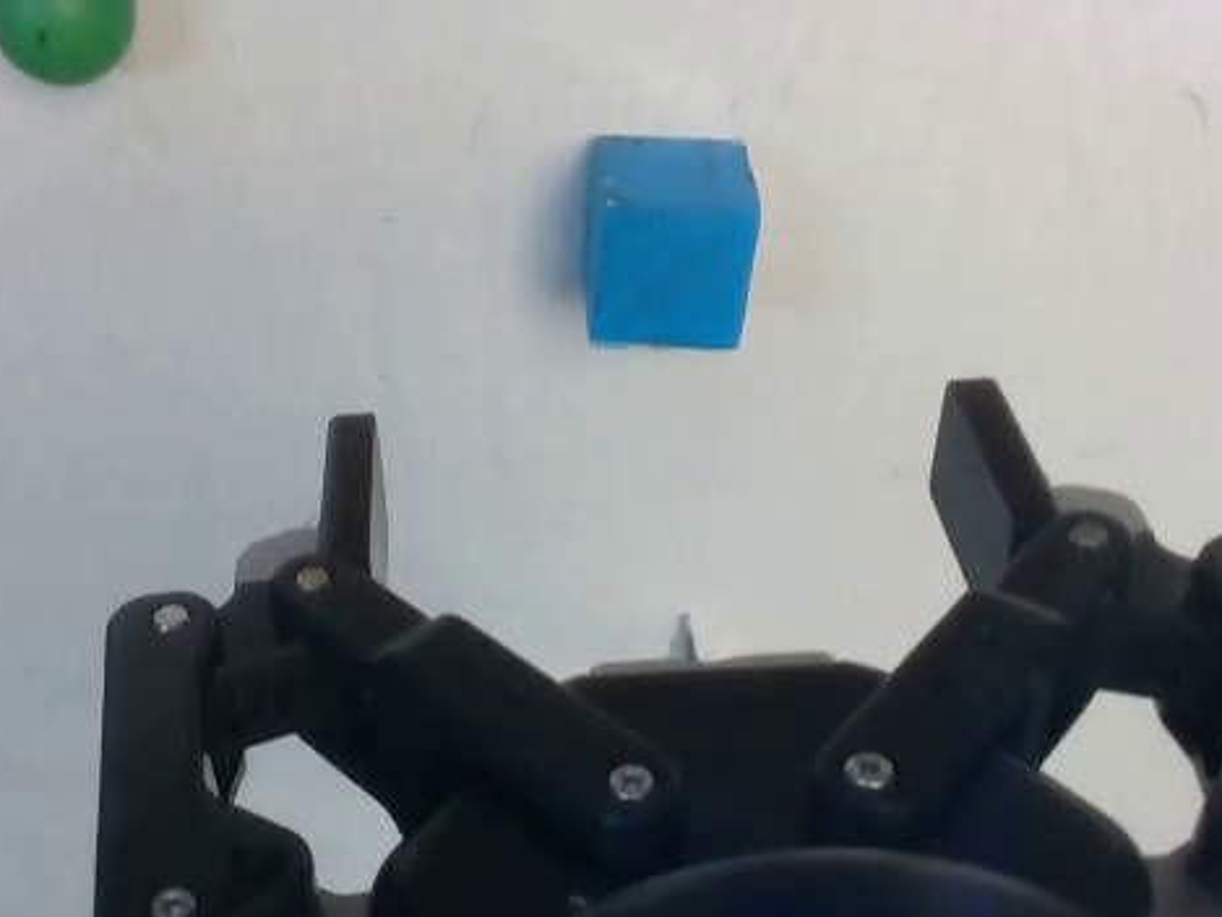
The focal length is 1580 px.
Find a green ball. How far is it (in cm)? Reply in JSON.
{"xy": [92, 45], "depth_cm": 46.2}
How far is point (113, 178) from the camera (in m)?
0.530
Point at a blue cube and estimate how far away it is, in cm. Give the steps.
Location: (673, 201)
Edge pixels: (666, 346), (677, 138)
Size in pixels = sqrt((677 - 666)**2 + (346 - 138)**2) = 208 px
Real size ~ 6.7 cm
Depth = focal length * real size / size in pixels = 1580 * 6.7 / 208 = 50.9 cm
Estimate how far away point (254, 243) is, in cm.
54.4
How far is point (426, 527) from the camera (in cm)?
62.4
